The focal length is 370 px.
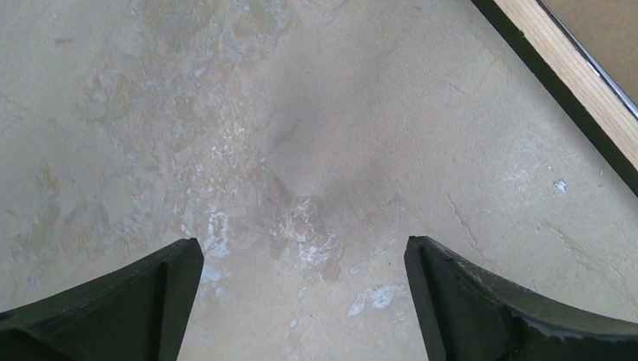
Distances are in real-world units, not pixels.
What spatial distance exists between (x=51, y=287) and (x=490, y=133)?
0.306 meters

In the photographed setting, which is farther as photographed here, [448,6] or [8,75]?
[8,75]

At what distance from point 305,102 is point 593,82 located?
0.495 ft

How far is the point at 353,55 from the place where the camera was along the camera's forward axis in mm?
213

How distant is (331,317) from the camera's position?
9.42 inches

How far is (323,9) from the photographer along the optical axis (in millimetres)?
211

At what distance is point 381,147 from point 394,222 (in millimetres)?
46

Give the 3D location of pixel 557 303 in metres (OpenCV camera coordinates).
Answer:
(0.054, 0.028, 0.082)

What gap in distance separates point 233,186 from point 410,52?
5.15 inches

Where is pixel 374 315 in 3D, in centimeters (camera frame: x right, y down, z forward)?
(3.5, 8.6, 23.6)

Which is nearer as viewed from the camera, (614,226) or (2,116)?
(614,226)

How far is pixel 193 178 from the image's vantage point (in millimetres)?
235

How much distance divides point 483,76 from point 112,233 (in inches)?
9.88

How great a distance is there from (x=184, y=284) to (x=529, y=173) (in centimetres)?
19.1

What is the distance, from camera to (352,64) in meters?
0.214

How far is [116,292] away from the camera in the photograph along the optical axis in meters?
0.090

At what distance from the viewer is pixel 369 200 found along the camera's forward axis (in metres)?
0.225

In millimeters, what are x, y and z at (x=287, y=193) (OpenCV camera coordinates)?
(-19, 8, 230)

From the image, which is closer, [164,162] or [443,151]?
[443,151]

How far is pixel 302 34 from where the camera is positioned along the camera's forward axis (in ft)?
0.704

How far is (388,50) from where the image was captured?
21.1cm
